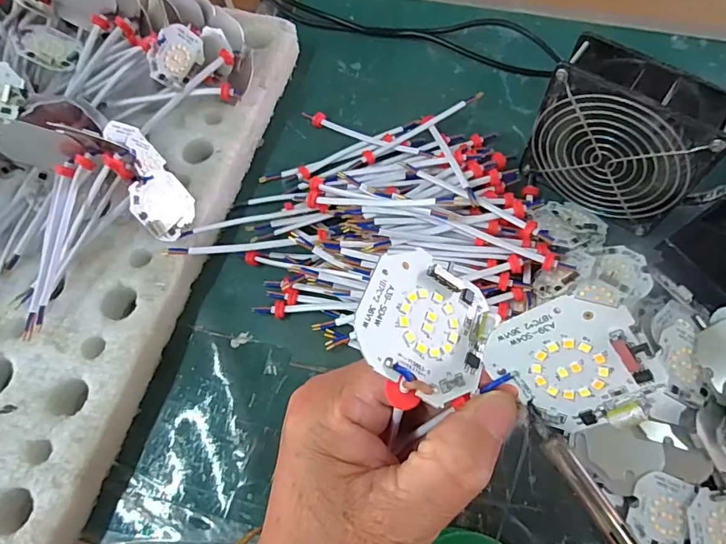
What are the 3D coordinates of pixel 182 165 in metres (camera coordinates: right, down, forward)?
(-0.149, -0.088, 0.400)

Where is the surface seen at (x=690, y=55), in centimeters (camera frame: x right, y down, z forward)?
(32.9, -21.7, 45.5)

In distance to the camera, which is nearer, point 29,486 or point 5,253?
point 29,486

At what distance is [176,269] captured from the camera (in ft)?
1.182

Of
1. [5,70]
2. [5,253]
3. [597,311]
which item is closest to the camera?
[597,311]

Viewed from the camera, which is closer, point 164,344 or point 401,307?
point 401,307

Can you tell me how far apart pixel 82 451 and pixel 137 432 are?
0.039 m

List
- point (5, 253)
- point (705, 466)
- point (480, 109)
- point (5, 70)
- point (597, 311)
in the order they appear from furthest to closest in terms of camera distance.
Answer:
1. point (480, 109)
2. point (5, 253)
3. point (5, 70)
4. point (705, 466)
5. point (597, 311)

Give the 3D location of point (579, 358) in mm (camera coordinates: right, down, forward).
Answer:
(68, 27, 142)

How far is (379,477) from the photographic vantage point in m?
0.151

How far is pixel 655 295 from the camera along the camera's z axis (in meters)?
0.329

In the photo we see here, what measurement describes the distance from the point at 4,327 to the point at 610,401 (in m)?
0.395

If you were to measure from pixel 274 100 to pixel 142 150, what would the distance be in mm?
143

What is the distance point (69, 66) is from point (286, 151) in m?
0.186

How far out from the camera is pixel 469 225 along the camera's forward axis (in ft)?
1.163

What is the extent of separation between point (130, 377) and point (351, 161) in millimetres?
242

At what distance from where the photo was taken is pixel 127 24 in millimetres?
401

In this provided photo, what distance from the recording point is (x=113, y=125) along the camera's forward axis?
0.364 metres

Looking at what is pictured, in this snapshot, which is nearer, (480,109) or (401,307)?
(401,307)

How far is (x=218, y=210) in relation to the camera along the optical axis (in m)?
0.396

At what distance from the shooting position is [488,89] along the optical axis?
0.454 m

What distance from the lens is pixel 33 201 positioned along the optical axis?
36.7cm
